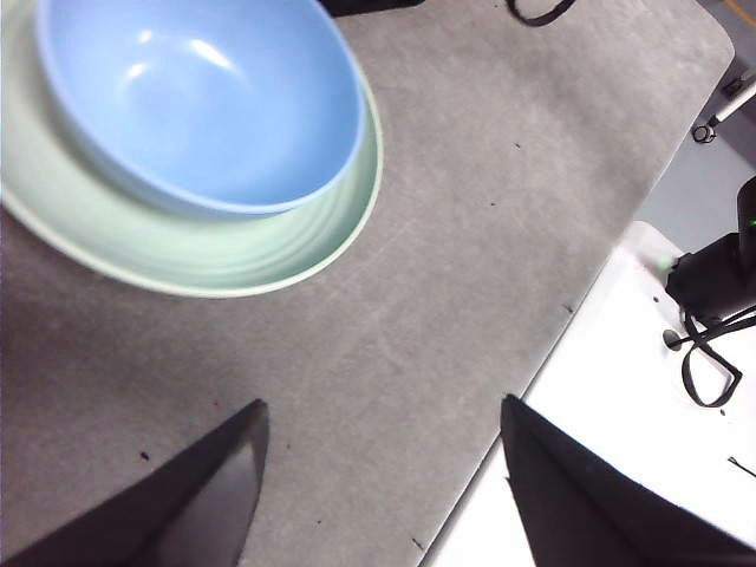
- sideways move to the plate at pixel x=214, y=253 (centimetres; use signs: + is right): -9.7
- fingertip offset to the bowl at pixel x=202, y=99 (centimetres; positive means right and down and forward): [-11.1, -6.2, 23.4]
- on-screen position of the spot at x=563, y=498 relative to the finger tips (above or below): below
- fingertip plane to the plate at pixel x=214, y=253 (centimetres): 18.3
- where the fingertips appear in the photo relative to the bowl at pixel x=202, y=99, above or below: below
